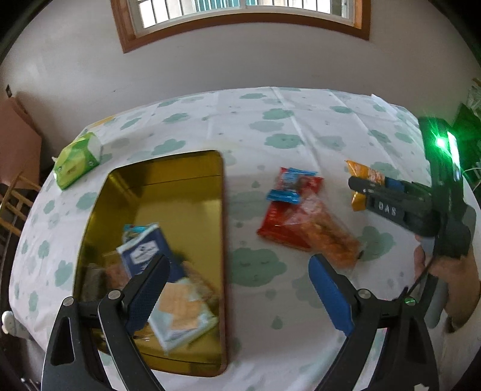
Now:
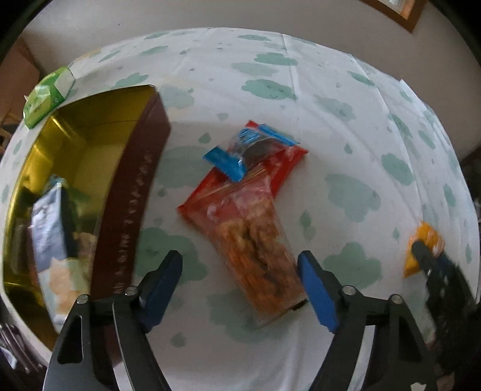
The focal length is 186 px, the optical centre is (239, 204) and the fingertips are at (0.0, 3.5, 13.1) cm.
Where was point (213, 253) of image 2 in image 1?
[288, 252]
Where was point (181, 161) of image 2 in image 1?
[246, 201]
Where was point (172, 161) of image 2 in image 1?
[239, 203]
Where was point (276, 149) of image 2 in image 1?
[306, 180]
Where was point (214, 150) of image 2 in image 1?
[270, 190]
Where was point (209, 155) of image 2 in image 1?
[268, 193]
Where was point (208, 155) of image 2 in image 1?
[267, 193]
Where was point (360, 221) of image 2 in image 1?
[368, 212]
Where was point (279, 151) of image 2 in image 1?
[307, 181]
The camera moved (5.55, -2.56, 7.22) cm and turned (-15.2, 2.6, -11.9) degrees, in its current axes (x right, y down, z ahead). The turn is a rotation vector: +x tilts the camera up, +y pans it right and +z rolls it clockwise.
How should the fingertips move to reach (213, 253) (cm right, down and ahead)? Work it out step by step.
Same point in image 1: (288, 252)
Lens distortion: small
With the camera's turn undone = (288, 252) rotated by (15.2, -2.6, 11.9) degrees = (272, 209)
Disparity in x = 272 − 213 = 59 px
Pixels from centre = 272 − 239 = 33 px
Depth = (focal length × move right − pixels from centre × move ahead) / disparity = (186 × 5.55 − 33 × 7.22) / 59 = (1032.3 − 238.26) / 59 = 794.04 / 59 = 13.5 cm
Right of the camera ≈ -1.9 cm
Down from the camera ≈ 3.7 cm
From the fingertips = (right, down, depth) − fingertips = (-1.9, 3.7, 13.5) − (0.0, 3.5, 13.1) = (-1.9, 0.2, 0.4) cm
Between the fingers? yes
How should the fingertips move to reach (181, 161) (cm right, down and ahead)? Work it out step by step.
Same point in image 1: (246, 201)
Lens distortion: small
With the camera's turn undone = (246, 201) rotated by (15.2, -2.6, 11.9) degrees = (243, 151)
Disparity in x = 243 − 181 = 62 px
Pixels from centre = 243 − 239 = 4 px
Depth = (focal length × move right − pixels from centre × move ahead) / disparity = (186 × 5.55 − 4 × 7.22) / 62 = (1032.3 − 28.88) / 62 = 1003.42 / 62 = 16.2 cm
Right of the camera ≈ -5.3 cm
Down from the camera ≈ -4.0 cm
From the fingertips = (right, down, depth) − fingertips = (-5.3, -4.0, 16.2) − (0.0, 3.5, 13.1) = (-5.3, -7.5, 3.1) cm
Between the fingers? no
